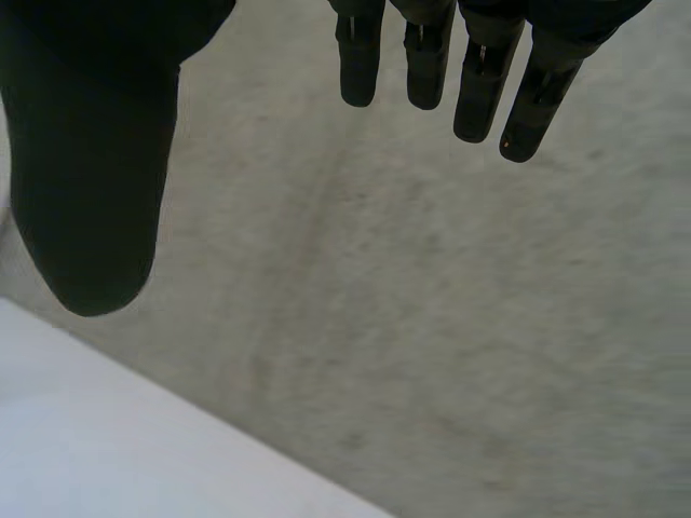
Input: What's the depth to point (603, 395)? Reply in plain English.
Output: It's about 574 mm away.
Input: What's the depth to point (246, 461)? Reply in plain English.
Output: It's about 609 mm away.
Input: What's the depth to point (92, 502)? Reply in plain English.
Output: It's about 428 mm away.
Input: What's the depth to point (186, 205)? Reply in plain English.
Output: It's about 737 mm away.
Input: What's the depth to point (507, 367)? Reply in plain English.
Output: It's about 604 mm away.
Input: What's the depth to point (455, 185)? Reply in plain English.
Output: It's about 637 mm away.
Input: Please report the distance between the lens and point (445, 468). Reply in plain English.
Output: Close to 614 mm.
